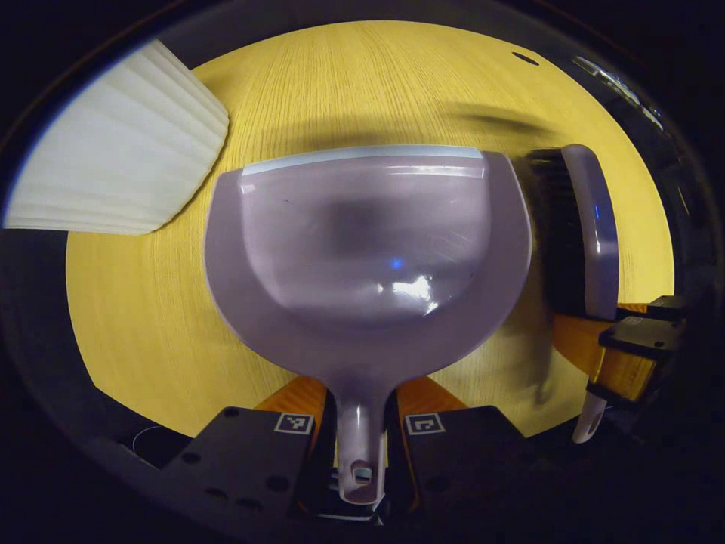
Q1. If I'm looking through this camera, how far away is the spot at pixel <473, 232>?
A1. About 13.4cm

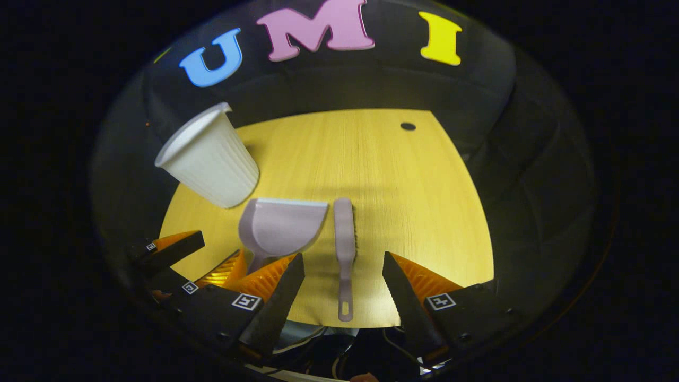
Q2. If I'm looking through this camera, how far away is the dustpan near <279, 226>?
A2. About 35.6cm

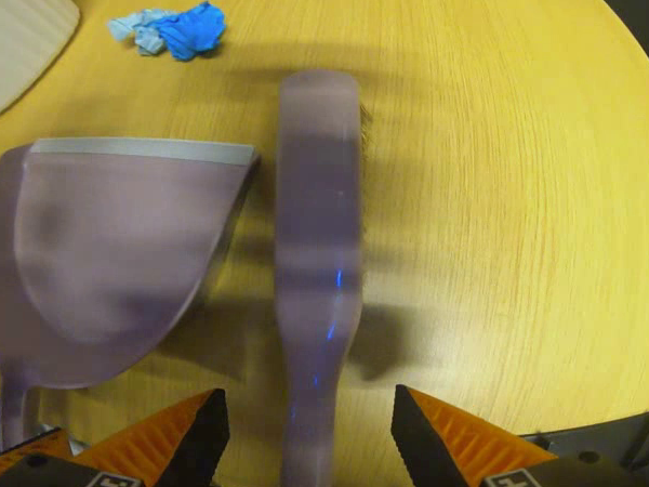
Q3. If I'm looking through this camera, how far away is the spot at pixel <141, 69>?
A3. About 20.4cm

